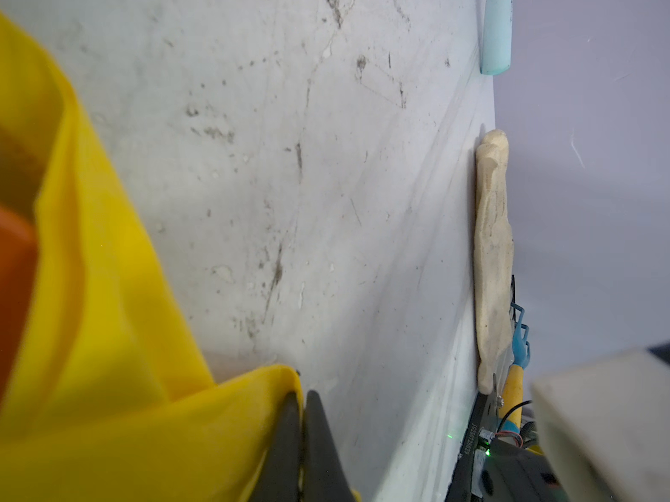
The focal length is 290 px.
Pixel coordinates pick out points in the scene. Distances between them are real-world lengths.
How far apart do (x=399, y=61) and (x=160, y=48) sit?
5.46 inches

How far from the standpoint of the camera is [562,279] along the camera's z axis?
50.0 cm

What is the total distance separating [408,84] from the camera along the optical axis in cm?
17.4

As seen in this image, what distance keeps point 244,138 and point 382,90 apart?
0.096 meters

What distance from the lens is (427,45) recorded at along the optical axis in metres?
0.198

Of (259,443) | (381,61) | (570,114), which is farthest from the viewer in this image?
(570,114)

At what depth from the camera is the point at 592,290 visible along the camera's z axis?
1.593 ft

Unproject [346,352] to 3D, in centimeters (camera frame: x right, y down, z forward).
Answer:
(0.4, 4.1, 12.6)

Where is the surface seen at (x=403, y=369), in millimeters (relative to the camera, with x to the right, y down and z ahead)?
(38, 64, 174)

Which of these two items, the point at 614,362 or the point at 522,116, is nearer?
the point at 614,362

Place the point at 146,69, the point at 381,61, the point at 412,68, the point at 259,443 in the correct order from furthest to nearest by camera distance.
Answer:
1. the point at 412,68
2. the point at 381,61
3. the point at 259,443
4. the point at 146,69

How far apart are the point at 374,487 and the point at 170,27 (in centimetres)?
19.1

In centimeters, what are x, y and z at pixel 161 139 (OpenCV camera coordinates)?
(-4.0, -2.4, 6.2)

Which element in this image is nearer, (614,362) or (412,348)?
(614,362)

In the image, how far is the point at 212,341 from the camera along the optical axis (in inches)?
2.93

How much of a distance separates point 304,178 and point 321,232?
0.020 metres

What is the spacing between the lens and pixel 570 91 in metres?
0.400

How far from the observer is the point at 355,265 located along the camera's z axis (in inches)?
5.12

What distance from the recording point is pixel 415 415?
190 millimetres

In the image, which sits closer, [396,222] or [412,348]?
[396,222]

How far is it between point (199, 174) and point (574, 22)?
500mm

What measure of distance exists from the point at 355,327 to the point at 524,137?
44.2 cm

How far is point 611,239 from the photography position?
448 millimetres
